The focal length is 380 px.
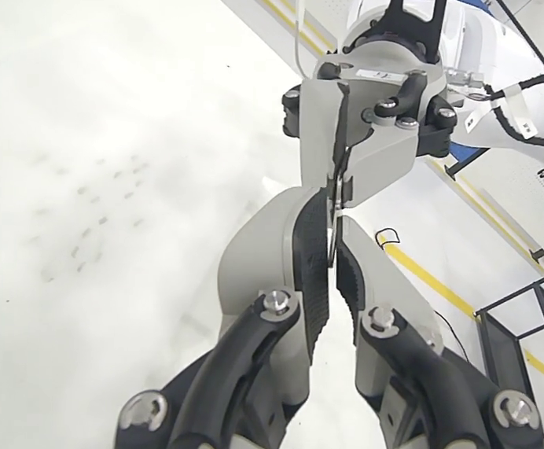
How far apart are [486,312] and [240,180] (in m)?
2.163

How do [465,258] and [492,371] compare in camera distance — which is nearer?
[492,371]

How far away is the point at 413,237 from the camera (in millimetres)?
2211

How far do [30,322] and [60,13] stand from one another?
0.902 ft

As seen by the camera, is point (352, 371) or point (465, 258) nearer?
point (352, 371)

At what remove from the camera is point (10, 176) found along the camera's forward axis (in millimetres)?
247

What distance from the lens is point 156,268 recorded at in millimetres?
276

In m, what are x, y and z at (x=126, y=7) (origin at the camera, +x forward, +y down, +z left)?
(0.420, -0.229, 0.153)

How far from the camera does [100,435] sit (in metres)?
0.204

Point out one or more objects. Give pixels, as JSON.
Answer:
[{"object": "key", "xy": [330, 207]}]

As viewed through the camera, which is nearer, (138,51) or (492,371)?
(138,51)

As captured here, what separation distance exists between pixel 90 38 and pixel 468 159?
335.7 centimetres

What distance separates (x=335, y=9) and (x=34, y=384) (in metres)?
3.062

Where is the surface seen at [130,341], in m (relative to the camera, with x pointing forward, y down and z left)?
(0.240, 0.070, 0.083)

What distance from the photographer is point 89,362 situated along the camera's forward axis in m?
0.220

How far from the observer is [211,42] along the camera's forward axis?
507 millimetres

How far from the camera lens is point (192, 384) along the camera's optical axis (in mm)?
79

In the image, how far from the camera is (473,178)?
3349mm
